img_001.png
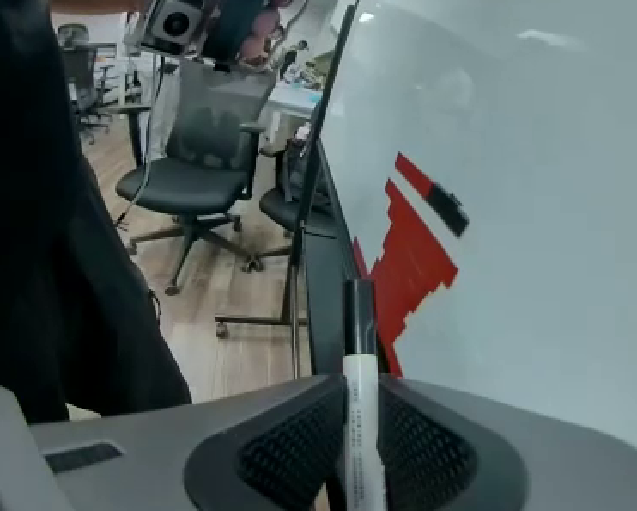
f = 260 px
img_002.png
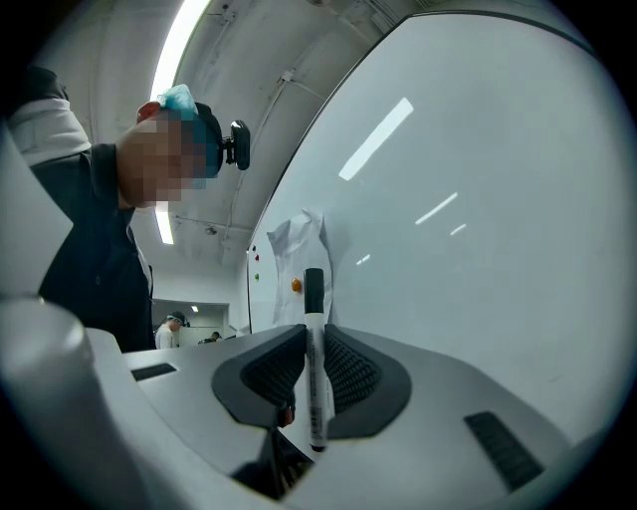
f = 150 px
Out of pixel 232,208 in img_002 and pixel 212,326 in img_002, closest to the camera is pixel 232,208 in img_002.
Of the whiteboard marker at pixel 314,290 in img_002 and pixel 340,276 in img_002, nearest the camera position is the whiteboard marker at pixel 314,290 in img_002.
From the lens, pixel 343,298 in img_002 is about 21.7 centimeters away.
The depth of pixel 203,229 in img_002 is 230.4 centimeters.
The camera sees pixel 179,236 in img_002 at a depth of 227.9 centimeters.
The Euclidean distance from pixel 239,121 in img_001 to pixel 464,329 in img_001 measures 147.0 centimeters.
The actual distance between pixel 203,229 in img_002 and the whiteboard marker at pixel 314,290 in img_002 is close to 305.9 centimeters.
